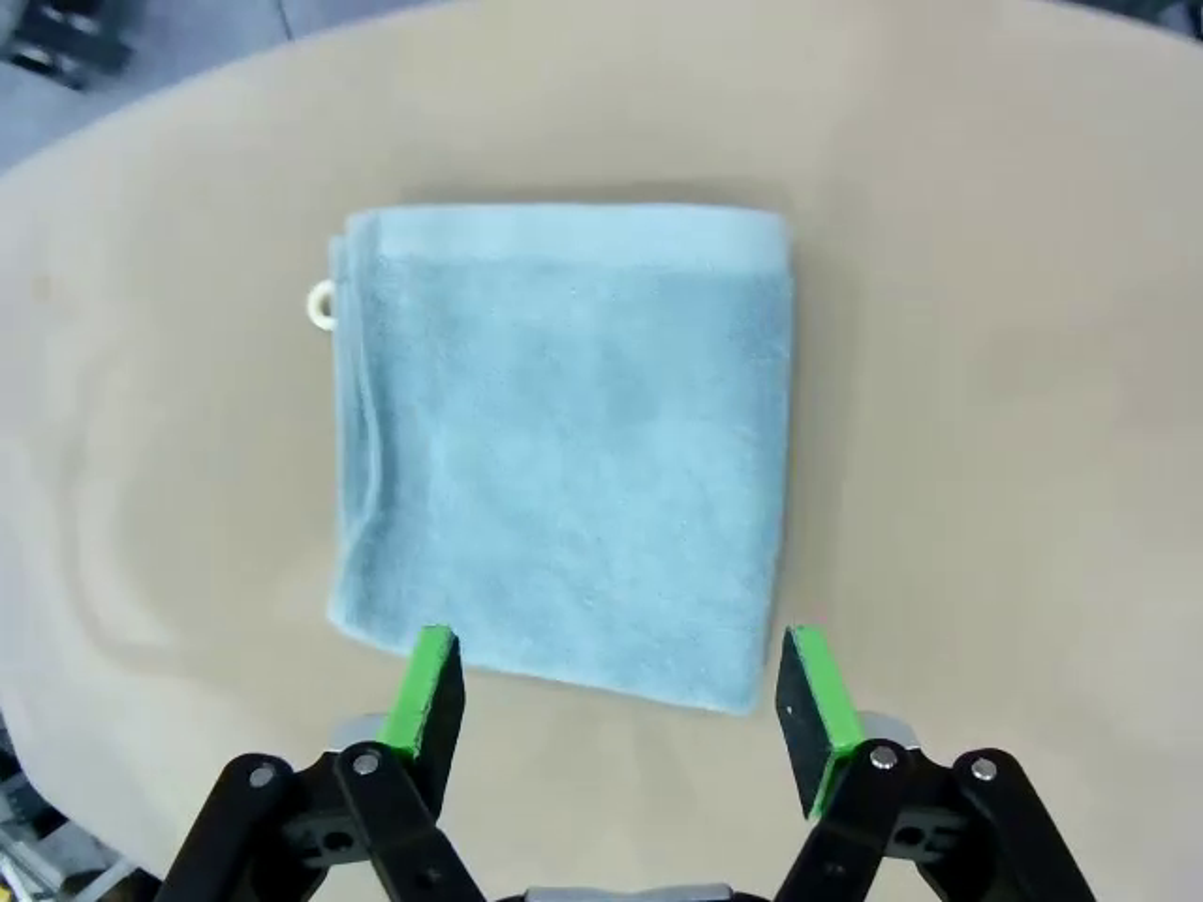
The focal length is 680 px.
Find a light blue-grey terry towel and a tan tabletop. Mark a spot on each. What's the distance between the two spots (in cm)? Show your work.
Light blue-grey terry towel: pixel (564, 440), depth: about 26.1 cm
Tan tabletop: pixel (997, 374), depth: about 21.7 cm
Offset across the image: about 15.9 cm
Depth offset = 26.1 - 21.7 = 4.4 cm
Total distance = sqrt(offset across the image^2 + depth offset^2) = sqrt(15.9^2 + 4.4^2) = 16.5 cm
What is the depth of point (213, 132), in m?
0.278
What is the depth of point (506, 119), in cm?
24.4
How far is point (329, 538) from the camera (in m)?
0.301
